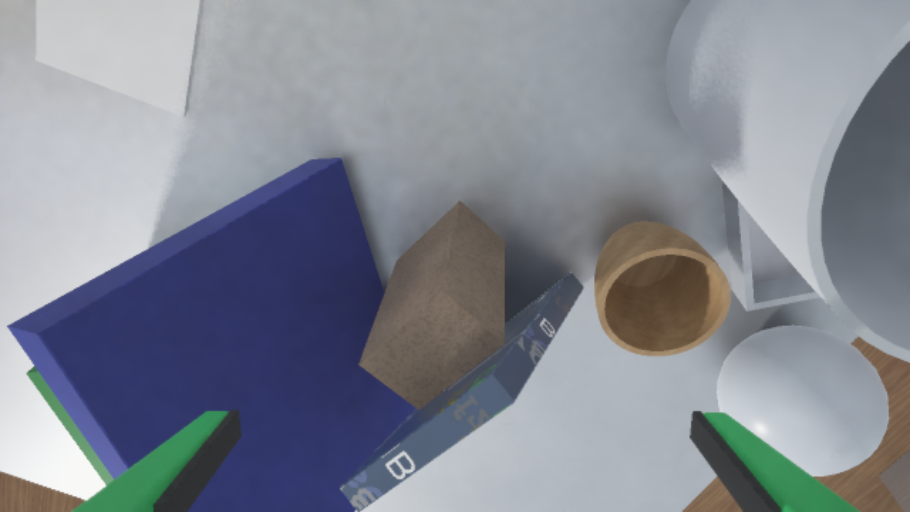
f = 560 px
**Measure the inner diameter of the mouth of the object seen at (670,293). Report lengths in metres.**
about 0.047 metres

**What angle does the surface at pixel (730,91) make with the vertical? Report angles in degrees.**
about 2°

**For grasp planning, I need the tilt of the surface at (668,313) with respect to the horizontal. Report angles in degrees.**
about 80°

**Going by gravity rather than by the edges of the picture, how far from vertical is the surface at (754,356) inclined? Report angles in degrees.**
about 2°

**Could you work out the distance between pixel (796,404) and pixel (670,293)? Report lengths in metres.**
about 0.067 metres

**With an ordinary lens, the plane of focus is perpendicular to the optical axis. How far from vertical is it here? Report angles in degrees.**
about 62°

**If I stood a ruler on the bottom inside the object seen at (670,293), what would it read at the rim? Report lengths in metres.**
about 0.041 metres

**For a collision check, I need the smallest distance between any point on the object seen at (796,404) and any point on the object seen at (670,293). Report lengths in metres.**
about 0.031 metres

